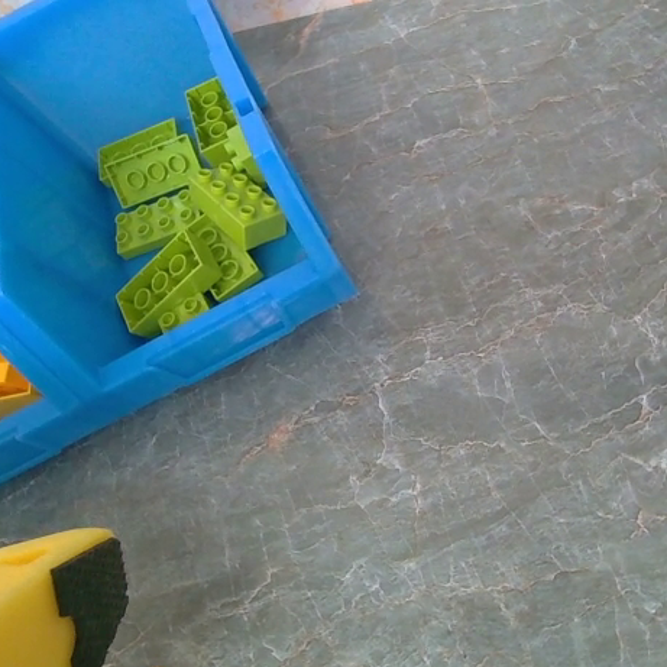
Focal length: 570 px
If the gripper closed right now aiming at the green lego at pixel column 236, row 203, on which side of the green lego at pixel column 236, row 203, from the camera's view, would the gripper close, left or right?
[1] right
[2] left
1
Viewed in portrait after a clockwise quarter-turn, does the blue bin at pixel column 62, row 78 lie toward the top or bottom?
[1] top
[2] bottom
1
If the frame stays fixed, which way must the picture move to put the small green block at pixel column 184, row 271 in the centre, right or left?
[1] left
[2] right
2
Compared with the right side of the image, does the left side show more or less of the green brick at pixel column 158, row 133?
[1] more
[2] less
1
